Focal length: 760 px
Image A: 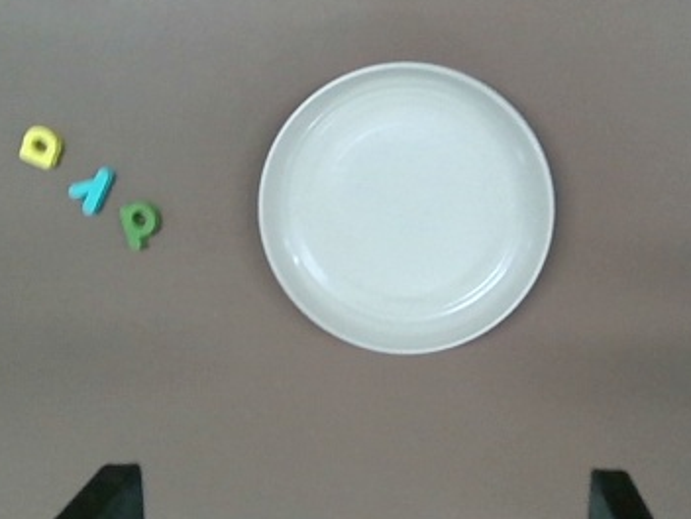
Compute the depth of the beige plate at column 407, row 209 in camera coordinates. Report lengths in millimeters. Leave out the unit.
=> 530
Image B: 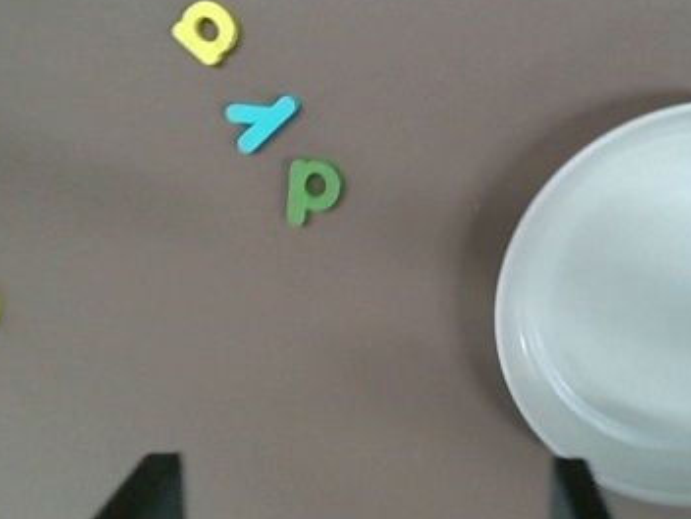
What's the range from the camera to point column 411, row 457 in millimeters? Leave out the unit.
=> 410
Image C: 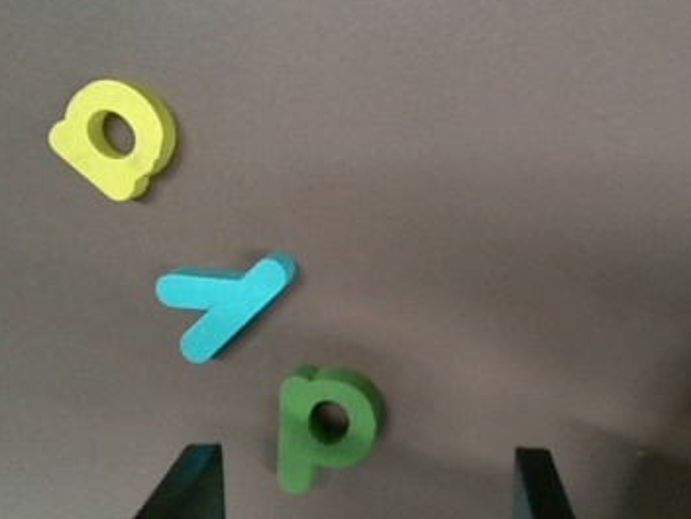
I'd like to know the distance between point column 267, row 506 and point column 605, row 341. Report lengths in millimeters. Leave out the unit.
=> 100
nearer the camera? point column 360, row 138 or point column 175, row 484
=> point column 175, row 484
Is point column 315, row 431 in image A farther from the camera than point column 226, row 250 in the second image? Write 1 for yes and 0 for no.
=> 1
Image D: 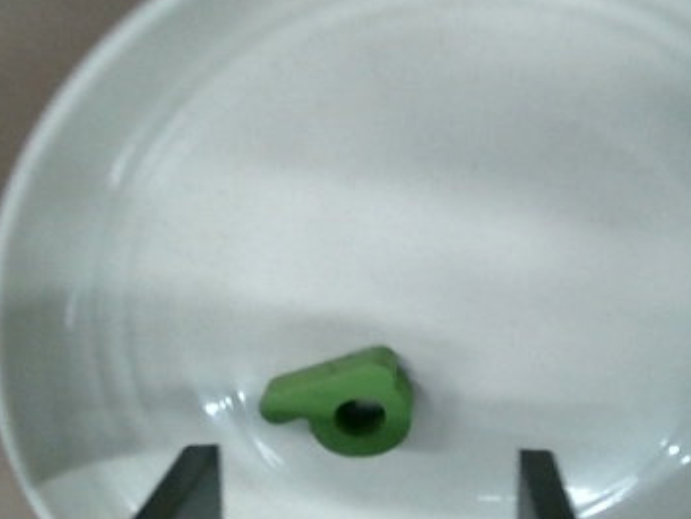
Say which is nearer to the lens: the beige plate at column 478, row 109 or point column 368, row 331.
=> beige plate at column 478, row 109
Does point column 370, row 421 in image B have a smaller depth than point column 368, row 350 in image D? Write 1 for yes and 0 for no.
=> 0
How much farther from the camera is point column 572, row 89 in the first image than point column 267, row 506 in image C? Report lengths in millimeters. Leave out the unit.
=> 286
